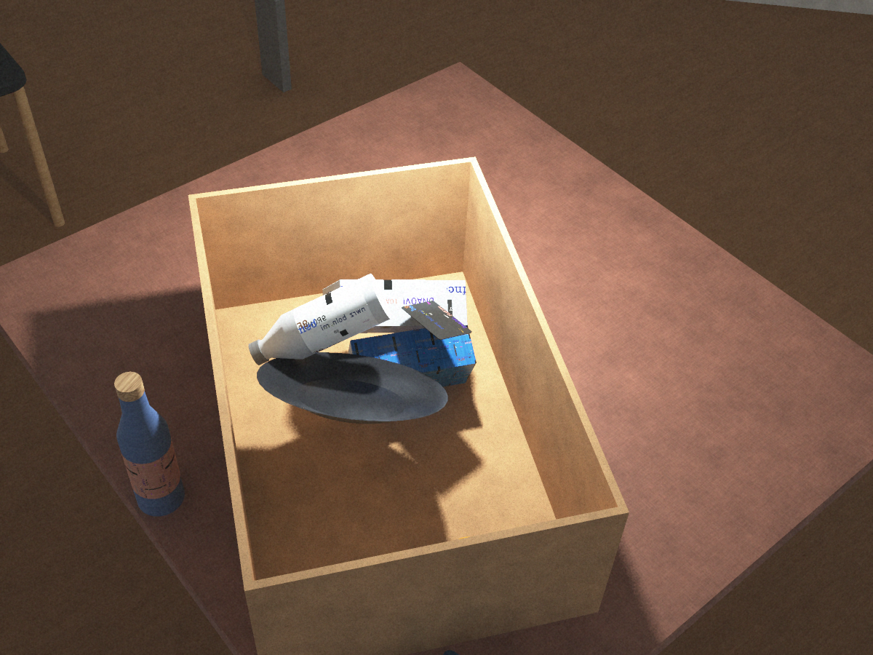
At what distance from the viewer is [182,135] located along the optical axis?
10.070 ft

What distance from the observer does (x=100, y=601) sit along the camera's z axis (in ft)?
6.801

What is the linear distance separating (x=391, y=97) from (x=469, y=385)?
697mm

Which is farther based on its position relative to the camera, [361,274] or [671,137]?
[671,137]

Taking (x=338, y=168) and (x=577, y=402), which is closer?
(x=577, y=402)

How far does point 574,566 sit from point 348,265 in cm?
61.2

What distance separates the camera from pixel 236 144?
120.10 inches

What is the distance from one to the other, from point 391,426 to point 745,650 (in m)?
1.033

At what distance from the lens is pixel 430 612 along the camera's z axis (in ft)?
3.781

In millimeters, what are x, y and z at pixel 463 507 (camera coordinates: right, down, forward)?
(34, 231, 1349)

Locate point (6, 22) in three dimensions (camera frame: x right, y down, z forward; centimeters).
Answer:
(-140.2, -99.4, 343.4)

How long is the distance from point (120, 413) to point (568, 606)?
0.655m

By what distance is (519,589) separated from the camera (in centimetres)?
116.6

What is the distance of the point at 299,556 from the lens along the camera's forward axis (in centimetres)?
129.4

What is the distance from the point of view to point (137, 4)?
11.607 feet

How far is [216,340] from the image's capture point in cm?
123.8

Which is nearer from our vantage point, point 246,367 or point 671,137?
point 246,367

